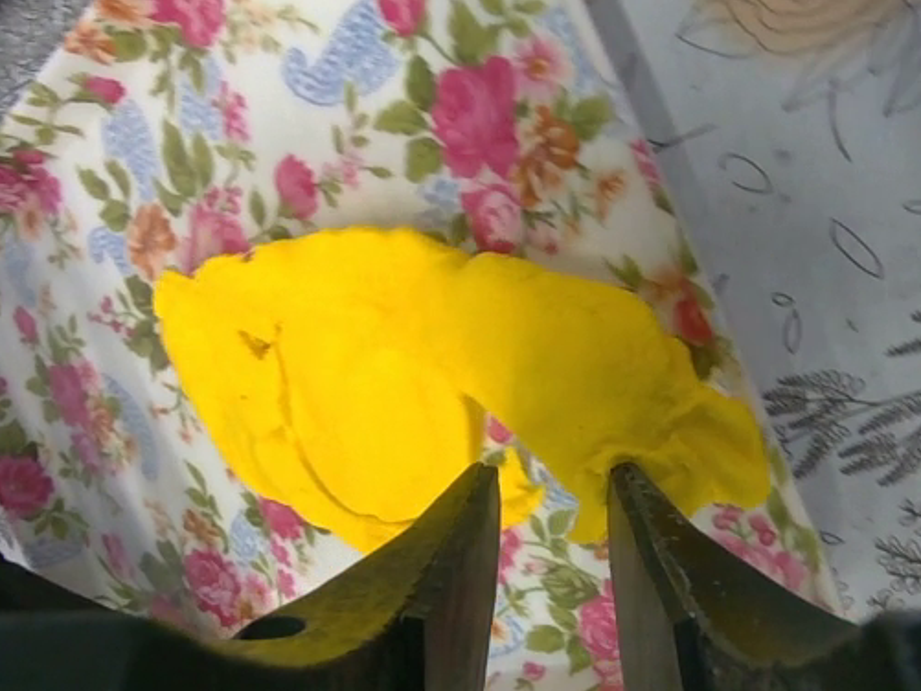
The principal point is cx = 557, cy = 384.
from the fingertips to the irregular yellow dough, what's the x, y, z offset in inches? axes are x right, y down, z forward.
-1.9, -1.2, 1.7
